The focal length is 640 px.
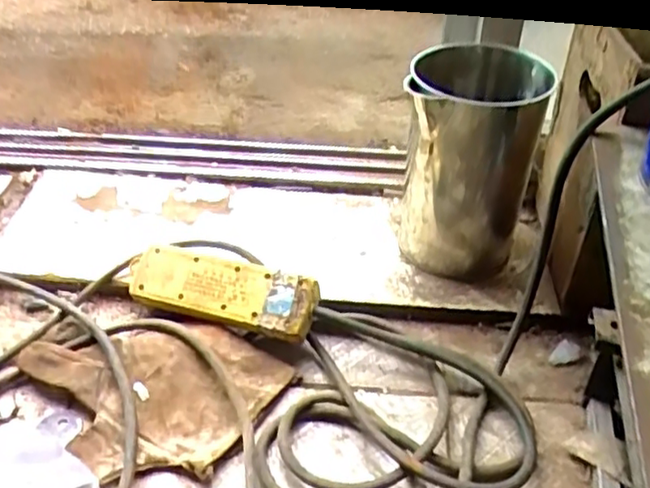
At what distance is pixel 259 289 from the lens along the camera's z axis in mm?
606

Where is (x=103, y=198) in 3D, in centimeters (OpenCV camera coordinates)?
(-27.5, -5.7, 79.3)

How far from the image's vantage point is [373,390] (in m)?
0.580

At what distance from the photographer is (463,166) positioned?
2.079ft

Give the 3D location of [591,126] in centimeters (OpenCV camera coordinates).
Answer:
(21.0, -9.2, 50.5)

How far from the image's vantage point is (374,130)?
0.905 meters

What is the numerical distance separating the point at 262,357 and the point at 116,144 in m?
0.441

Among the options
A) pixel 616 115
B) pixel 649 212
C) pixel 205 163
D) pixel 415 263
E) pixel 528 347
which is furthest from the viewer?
pixel 205 163

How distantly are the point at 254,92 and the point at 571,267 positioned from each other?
0.515m

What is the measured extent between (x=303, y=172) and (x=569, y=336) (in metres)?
0.376

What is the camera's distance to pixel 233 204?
79.4 centimetres

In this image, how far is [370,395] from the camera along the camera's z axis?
0.577 metres

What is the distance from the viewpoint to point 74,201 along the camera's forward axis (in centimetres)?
80.4

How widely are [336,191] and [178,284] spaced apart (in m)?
0.261

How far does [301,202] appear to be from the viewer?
803 mm

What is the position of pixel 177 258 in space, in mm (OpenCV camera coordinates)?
(-146, 15, 634)

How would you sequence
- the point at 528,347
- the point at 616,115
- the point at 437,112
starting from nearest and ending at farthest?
the point at 616,115 → the point at 437,112 → the point at 528,347

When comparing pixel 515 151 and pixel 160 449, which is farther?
pixel 515 151

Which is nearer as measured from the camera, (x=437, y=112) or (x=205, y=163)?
(x=437, y=112)

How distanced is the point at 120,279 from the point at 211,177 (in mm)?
205

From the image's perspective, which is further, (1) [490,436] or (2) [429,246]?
(2) [429,246]

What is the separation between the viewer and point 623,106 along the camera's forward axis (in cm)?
50.7

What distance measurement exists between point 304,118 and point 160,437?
554 mm
